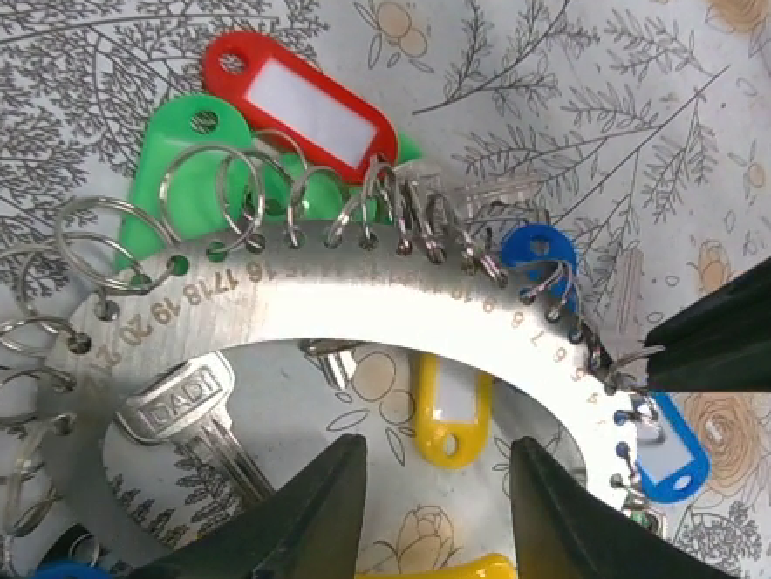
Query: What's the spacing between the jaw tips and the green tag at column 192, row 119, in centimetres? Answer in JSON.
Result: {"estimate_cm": 8.8}
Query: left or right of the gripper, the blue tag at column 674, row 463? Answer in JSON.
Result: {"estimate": "right"}
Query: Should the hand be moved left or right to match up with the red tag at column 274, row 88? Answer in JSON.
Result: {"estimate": "left"}
